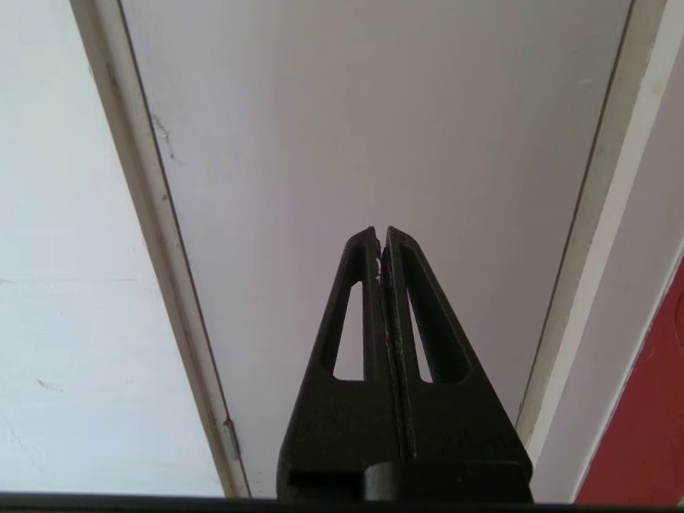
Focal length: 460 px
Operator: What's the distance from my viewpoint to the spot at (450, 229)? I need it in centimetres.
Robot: 61 centimetres
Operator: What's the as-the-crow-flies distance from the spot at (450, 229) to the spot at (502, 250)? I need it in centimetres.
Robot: 8 centimetres
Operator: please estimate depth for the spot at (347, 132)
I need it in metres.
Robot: 0.54 metres
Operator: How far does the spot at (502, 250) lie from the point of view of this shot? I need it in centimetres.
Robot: 62 centimetres
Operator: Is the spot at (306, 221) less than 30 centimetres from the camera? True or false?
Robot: false
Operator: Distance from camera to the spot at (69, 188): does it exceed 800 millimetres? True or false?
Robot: false
